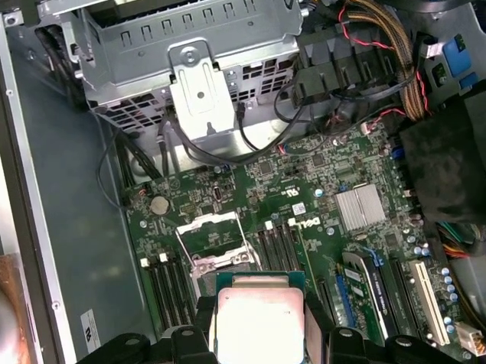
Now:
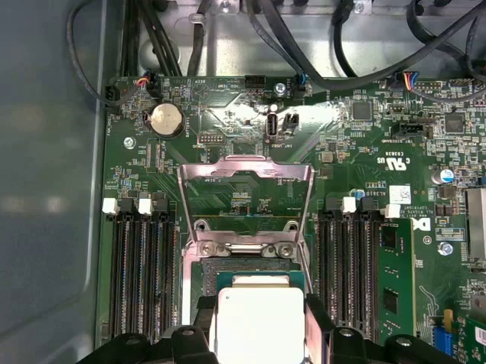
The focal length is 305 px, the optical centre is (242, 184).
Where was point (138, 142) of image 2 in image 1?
[147, 222]
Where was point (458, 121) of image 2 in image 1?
[319, 158]
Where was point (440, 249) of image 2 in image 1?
[328, 232]
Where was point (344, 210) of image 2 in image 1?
[267, 228]
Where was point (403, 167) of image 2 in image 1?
[297, 193]
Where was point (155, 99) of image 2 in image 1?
[150, 194]
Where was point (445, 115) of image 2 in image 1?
[312, 157]
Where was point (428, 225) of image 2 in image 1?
[318, 220]
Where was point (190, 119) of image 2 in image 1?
[173, 201]
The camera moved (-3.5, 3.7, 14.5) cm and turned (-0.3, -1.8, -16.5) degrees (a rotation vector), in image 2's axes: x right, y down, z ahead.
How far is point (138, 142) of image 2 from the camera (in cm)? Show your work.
Same point in image 1: (147, 222)
Lens distortion: small
Corrected for the turn = (147, 222) rotated by (0.3, 1.8, 16.5) degrees = (151, 193)
Parallax in y = 193 - 142 = 51 px
Pixels from centre = 193 - 184 = 9 px
Depth = (focal length * move down - pixels from centre * move ahead) / parallax = (305 * 3.7 - 9 * 14.5) / 51 = (1128.5 - 130.5) / 51 = 998 / 51 = 19.6 cm
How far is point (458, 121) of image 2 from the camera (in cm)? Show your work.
Same point in image 1: (319, 158)
Lens distortion: small
Corrected for the turn = (319, 158) rotated by (0.3, 1.8, 16.5) degrees = (334, 181)
Parallax in x = 334 - 458 = -124 px
Pixels from centre = 334 - 242 = 92 px
Depth = (focal length * move right - pixels from centre * move ahead) / parallax = (305 * (-3.5) - 92 * 14.5) / (-124) = (-1067.5 - 1334) / (-124) = -2401.5 / (-124) = 19.4 cm
